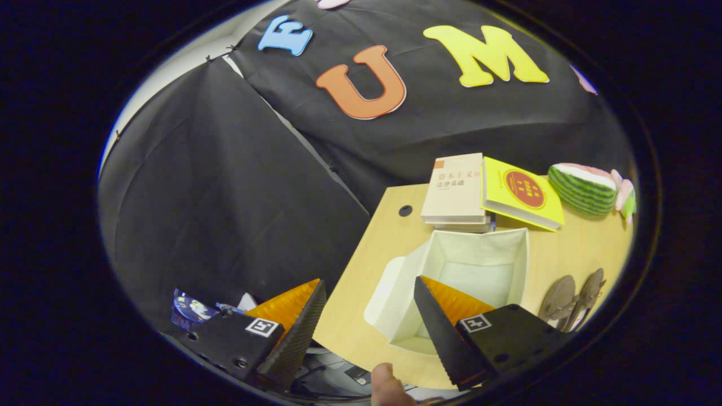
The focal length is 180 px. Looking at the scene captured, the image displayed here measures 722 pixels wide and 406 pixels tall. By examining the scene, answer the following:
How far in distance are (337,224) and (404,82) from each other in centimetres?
88.4

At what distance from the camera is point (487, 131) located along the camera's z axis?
0.468 meters

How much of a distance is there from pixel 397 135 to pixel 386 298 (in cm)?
66.3

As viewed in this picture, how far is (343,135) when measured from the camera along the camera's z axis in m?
0.777

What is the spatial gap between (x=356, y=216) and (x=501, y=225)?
0.824 metres

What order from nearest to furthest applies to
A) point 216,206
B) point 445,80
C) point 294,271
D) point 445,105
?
point 445,80 < point 445,105 < point 216,206 < point 294,271

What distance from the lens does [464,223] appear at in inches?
15.83

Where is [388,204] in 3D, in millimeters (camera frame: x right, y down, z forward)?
(96, -7, 784)

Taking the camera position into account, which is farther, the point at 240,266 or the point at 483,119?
the point at 240,266

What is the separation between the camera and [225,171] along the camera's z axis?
2.230 feet

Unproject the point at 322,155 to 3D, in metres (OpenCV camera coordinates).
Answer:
(-0.241, -0.323, 0.960)

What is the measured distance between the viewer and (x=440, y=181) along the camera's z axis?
1.681 ft

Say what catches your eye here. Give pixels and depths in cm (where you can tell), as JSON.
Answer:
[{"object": "wooden table", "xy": [389, 237], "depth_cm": 63.0}, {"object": "yellow book", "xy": [521, 194], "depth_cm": 31.3}, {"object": "white fabric storage box", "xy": [472, 248], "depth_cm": 32.1}, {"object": "watermelon-slice toy", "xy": [584, 189]}]

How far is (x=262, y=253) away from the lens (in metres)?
0.805

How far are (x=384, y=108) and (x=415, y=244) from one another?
1.883ft

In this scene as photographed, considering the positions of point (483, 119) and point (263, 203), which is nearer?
point (483, 119)

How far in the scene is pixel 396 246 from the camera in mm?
584

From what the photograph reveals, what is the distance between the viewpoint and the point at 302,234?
925 mm
